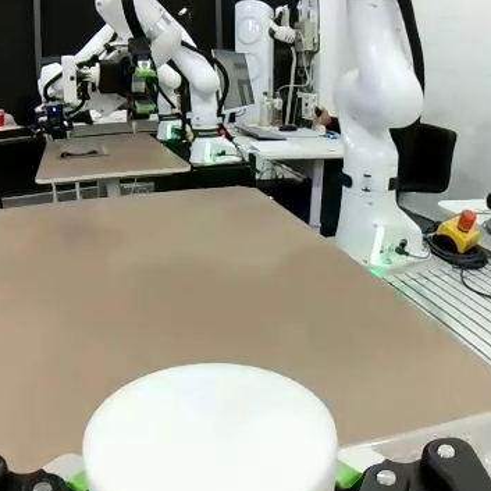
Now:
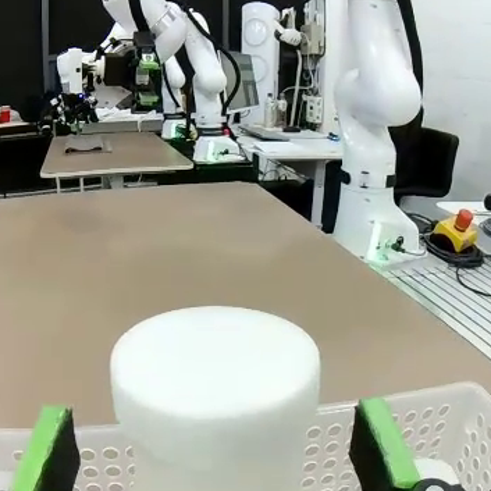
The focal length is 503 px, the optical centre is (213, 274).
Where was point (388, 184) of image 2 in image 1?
[391, 186]
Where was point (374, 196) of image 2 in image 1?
[377, 199]
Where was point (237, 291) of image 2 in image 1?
[242, 306]
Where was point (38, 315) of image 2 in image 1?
[37, 337]
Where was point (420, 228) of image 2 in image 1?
[423, 229]
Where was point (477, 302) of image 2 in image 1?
[483, 305]
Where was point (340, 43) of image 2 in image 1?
[337, 43]
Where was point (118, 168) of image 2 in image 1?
[114, 173]
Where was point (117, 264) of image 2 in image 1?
[117, 280]
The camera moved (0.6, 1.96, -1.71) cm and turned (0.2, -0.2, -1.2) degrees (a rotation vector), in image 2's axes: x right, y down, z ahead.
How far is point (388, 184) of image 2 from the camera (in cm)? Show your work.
Same point in image 1: (391, 186)
Lens distortion: too large to triangulate
Estimated depth ≈ 96.3 cm
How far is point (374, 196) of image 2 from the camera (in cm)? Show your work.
Same point in image 1: (377, 199)
Lens distortion: too large to triangulate
Estimated depth ≈ 95.2 cm
